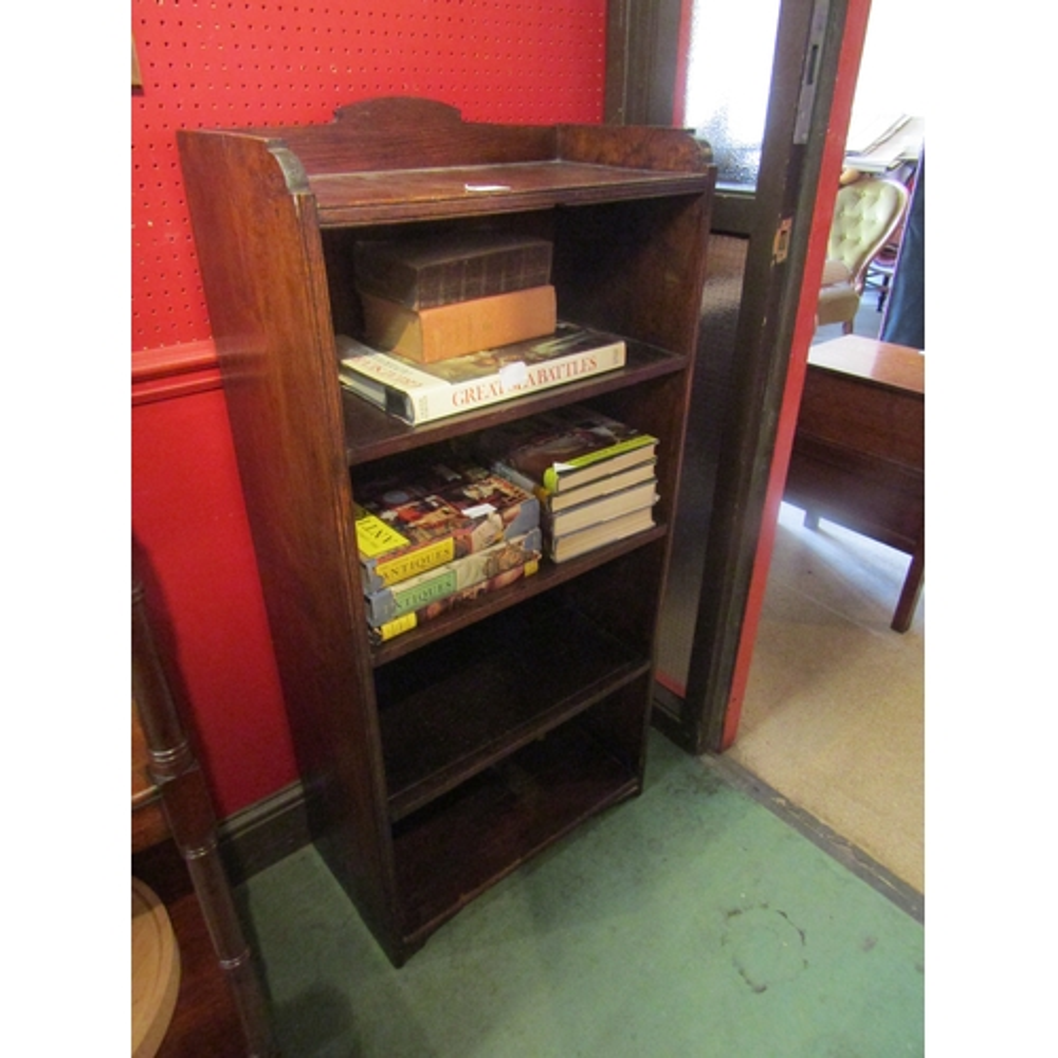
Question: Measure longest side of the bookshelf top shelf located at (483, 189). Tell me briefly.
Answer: About 0.44 m, I think.

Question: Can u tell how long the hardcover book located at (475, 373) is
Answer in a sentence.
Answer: It comes to about 0.34 m.

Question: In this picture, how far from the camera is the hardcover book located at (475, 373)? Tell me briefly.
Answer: Around 1.26 m.

